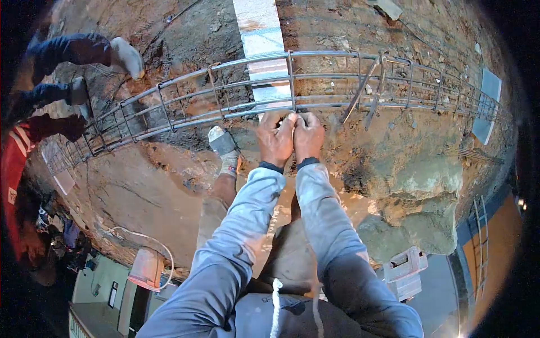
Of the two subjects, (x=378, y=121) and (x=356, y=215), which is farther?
(x=356, y=215)

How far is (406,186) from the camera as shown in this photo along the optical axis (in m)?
0.72

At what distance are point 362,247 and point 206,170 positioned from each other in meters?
0.83

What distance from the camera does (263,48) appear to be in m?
0.36

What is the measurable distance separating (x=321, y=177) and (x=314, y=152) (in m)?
0.06

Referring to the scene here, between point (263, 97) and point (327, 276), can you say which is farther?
point (263, 97)

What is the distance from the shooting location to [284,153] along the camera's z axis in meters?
0.32

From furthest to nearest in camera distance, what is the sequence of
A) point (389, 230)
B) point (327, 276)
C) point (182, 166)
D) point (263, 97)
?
point (389, 230) > point (182, 166) > point (263, 97) > point (327, 276)

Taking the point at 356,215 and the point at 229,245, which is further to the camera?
the point at 356,215

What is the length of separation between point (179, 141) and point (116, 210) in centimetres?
151.0

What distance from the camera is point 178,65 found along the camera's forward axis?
1.792 feet

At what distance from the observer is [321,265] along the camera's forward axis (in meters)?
0.27

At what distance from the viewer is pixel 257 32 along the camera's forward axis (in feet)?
1.08

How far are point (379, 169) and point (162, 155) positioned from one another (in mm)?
1183

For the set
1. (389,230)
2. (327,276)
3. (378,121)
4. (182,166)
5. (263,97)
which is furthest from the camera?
(389,230)

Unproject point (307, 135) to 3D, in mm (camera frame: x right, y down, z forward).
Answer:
(88, -60, 350)

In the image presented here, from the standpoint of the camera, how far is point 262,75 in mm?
406

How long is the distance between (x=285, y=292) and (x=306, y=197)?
305 millimetres

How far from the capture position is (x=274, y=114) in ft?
1.08

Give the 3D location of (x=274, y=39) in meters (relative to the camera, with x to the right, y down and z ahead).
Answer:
(0.022, -0.305, 0.344)

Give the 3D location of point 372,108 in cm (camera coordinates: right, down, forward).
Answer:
(27.2, -14.3, 36.3)

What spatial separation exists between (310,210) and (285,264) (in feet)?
0.84

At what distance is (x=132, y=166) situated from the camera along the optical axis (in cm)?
90.8
